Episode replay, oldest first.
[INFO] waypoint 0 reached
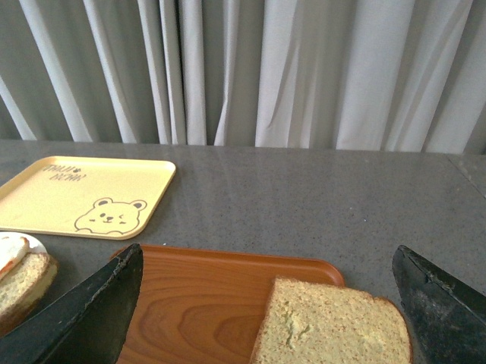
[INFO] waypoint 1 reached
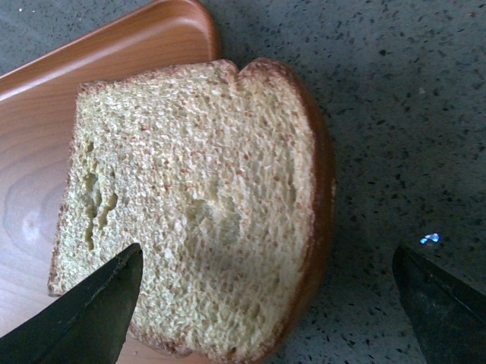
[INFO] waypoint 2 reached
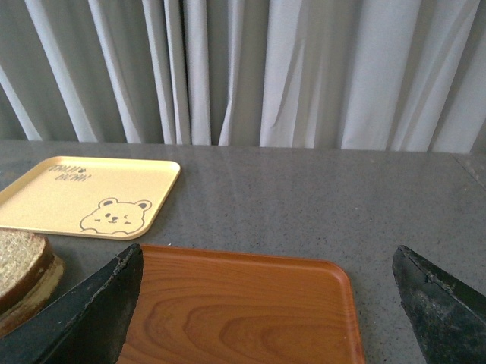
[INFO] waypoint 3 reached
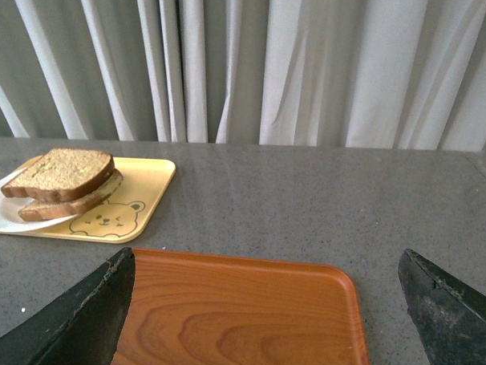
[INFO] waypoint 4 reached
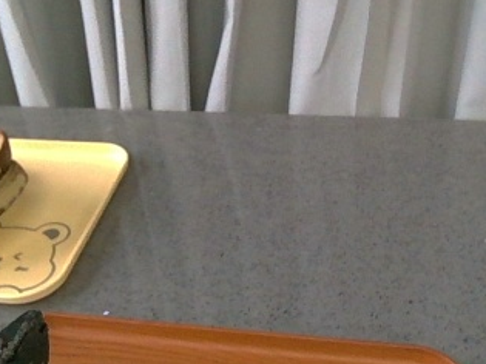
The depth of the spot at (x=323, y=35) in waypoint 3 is 0.559 m.
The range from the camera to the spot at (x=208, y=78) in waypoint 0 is 0.634 m.
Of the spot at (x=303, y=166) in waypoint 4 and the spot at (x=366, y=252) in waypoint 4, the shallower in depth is the spot at (x=366, y=252) in waypoint 4.
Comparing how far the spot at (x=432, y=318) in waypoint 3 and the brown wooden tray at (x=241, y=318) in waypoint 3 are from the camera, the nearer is the spot at (x=432, y=318) in waypoint 3.
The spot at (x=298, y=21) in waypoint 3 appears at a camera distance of 0.529 m.
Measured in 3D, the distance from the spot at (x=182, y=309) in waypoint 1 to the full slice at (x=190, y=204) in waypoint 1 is 0.037 m.
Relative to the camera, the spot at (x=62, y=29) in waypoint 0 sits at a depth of 0.612 m.
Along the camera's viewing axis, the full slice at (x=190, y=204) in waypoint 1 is 0.110 m out.
